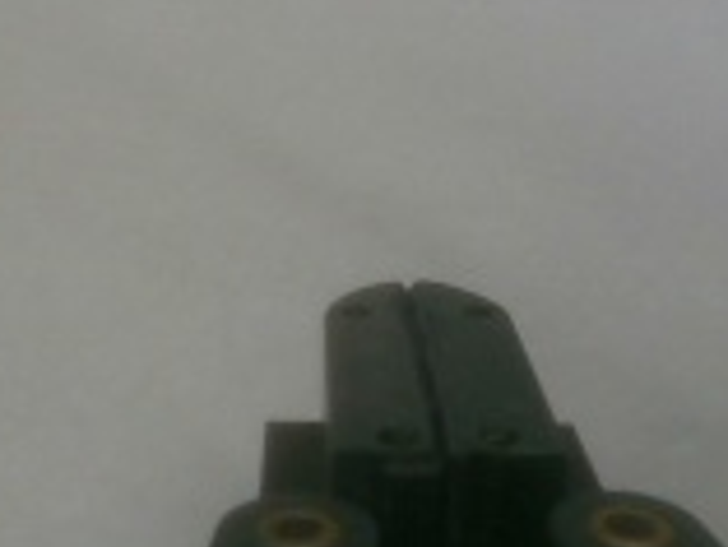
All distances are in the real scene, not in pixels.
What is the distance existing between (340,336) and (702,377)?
7.1 cm

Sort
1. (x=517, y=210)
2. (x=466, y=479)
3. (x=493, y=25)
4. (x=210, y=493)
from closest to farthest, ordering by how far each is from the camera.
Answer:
(x=466, y=479) < (x=210, y=493) < (x=517, y=210) < (x=493, y=25)

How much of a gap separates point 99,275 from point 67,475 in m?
0.03

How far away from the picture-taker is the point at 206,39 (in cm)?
18.9

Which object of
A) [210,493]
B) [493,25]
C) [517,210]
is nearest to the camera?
[210,493]

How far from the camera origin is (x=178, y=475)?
0.482 feet

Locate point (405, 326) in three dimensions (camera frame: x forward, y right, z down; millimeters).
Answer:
(109, 4, 6)

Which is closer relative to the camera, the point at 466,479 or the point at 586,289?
the point at 466,479

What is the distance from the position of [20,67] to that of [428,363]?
0.12 metres

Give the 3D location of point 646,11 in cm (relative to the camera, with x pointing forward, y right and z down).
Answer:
(18.9, 5.2, -4.8)

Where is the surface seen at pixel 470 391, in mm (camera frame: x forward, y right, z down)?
(90, 9, 11)

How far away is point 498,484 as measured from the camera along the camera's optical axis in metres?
0.08

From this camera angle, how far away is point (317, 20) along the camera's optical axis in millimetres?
191

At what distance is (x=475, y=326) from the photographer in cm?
10.8

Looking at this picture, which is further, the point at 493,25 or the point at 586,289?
the point at 493,25

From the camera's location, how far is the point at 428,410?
0.09 m

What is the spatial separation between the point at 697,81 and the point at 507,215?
0.04m

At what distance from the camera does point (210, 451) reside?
148mm

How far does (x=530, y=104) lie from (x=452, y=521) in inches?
4.40

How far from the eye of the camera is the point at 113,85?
0.18 m

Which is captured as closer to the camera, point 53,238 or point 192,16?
point 53,238

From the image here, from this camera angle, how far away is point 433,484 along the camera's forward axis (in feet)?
0.27

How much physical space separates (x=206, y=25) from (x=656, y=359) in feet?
0.34
